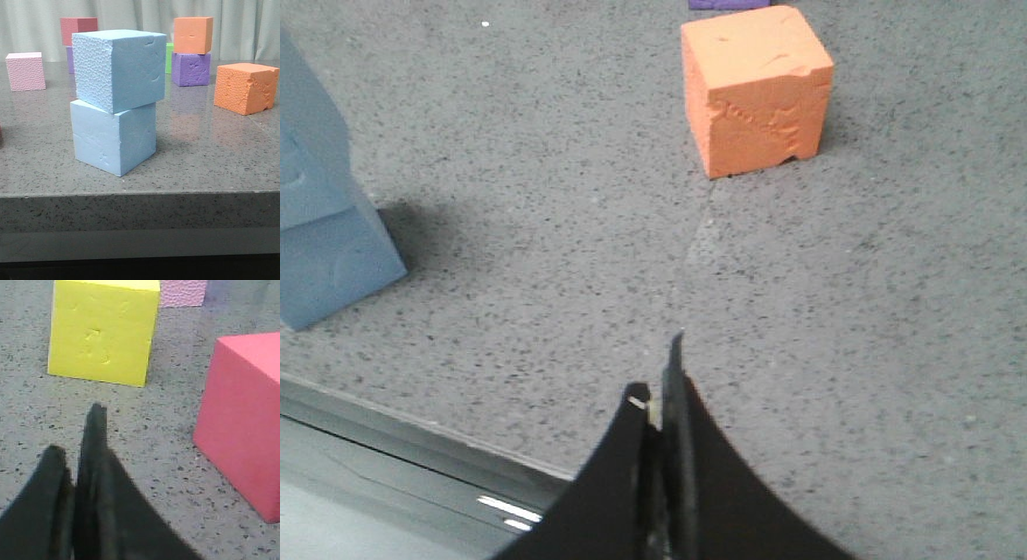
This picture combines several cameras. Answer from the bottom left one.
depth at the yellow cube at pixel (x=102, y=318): 30.2 cm
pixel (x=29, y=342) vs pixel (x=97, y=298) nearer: pixel (x=97, y=298)
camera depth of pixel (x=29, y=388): 30.5 cm
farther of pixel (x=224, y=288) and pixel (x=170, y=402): pixel (x=224, y=288)
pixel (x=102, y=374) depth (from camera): 32.1 cm
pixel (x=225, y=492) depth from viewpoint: 25.1 cm
